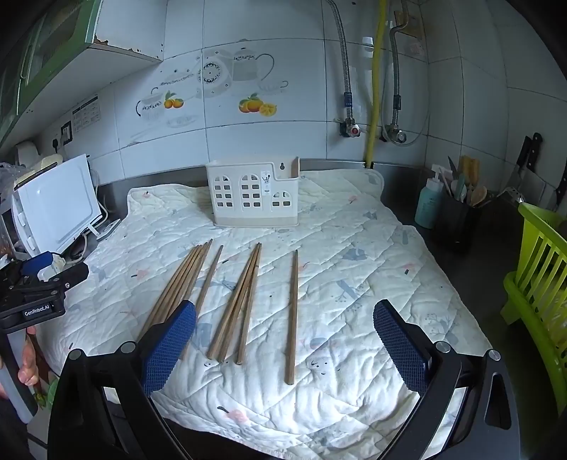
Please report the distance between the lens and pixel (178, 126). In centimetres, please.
I'd estimate 51.3 cm.
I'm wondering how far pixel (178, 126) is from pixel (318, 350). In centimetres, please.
Straight line: 63.6 cm.
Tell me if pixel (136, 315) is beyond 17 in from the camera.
No
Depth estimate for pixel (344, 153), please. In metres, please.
Looks like 0.562 m.
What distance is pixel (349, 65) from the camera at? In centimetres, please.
Approximately 42.3 cm.
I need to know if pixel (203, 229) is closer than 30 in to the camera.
Yes
